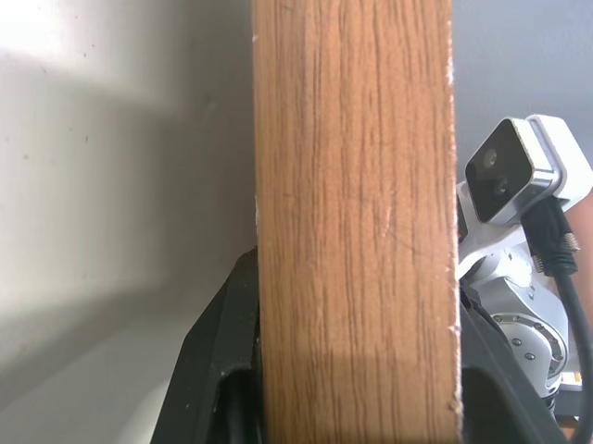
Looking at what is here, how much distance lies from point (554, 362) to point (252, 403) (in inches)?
8.79

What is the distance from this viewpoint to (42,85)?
0.076 m

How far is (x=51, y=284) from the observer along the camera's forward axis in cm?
7.7

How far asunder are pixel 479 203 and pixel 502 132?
1.18 inches

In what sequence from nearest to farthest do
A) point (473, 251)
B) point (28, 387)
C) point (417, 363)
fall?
1. point (417, 363)
2. point (28, 387)
3. point (473, 251)

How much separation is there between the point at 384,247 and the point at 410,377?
20mm

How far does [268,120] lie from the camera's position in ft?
0.183

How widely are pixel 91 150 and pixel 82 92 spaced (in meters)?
0.013

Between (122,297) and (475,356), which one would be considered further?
(122,297)

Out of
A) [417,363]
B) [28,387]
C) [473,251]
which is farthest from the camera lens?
[473,251]

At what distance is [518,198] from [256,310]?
11.3cm

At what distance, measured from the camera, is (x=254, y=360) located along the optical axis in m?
0.060

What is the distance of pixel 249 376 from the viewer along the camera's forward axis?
59mm

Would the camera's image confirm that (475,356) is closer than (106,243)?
Yes

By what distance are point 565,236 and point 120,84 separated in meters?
0.145

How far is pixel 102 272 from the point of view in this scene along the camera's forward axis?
0.087m

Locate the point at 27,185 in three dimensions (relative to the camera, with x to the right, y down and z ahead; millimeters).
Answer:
(-55, -8, 73)

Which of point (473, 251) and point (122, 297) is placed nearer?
point (122, 297)

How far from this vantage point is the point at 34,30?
74mm

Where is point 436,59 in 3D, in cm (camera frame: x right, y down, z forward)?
(2.1, -2.4, 5.3)

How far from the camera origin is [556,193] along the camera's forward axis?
126 millimetres

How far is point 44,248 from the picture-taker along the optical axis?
0.249ft

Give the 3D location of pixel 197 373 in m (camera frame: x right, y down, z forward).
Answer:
(-0.016, 0.024, 0.058)
